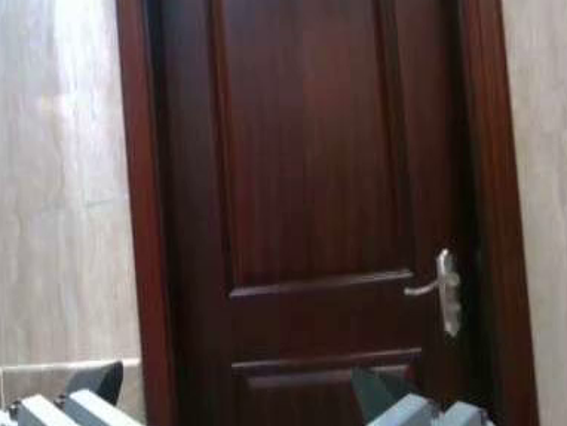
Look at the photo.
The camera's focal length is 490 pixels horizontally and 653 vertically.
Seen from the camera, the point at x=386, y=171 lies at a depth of 45.7 inches.
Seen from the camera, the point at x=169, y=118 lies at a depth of 46.6 inches.
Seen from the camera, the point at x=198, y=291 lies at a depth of 46.2 inches.
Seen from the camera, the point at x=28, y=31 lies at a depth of 44.4 inches.
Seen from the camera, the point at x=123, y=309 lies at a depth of 42.7 inches.
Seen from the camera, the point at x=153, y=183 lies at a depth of 42.1 inches.
